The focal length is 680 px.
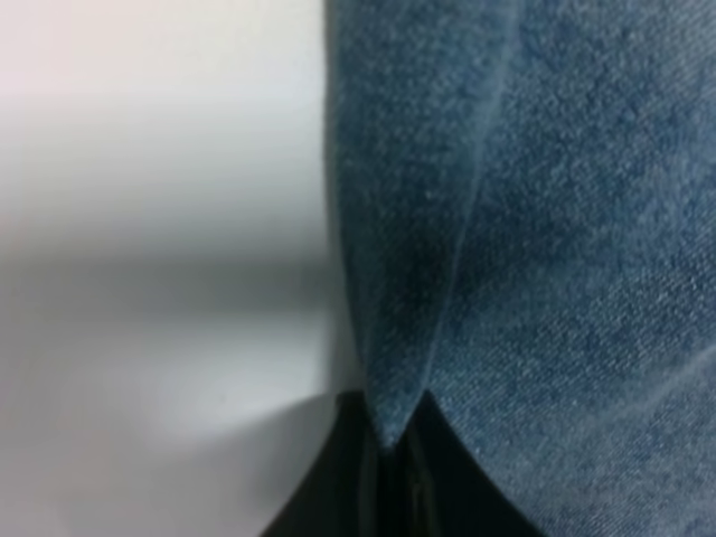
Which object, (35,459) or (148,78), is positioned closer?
(148,78)

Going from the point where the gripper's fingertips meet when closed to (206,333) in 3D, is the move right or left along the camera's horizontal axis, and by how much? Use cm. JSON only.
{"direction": "left", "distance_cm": 2.9}

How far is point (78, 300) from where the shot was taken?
109 millimetres

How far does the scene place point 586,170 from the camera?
11.1 centimetres

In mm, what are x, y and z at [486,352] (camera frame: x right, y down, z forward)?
(22, 15, 122)

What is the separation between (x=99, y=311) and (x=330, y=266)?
1.49 inches

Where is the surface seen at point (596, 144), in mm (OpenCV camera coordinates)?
(38, -20, 110)

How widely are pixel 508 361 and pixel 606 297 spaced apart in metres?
0.021

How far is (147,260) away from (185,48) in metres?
0.033

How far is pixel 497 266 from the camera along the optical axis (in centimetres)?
11.6

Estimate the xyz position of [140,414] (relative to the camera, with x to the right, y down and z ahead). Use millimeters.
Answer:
(-39, 26, 122)

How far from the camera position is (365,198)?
0.355 ft

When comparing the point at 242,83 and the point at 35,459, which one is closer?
the point at 242,83

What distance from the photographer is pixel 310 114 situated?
0.101 meters

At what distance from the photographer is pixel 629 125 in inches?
4.32

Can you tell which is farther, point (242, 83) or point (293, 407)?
point (293, 407)

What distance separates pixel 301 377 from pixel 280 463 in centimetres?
2.1

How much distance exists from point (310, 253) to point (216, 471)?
50 mm

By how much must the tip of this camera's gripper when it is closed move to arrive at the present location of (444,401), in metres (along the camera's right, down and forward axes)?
(0.013, -0.006, 0.003)

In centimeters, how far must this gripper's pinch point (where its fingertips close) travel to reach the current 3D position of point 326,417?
1.4

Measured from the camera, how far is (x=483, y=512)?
0.083 m

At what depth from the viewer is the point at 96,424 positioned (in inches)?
4.77

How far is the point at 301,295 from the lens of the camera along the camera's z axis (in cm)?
11.7

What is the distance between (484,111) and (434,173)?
0.012m
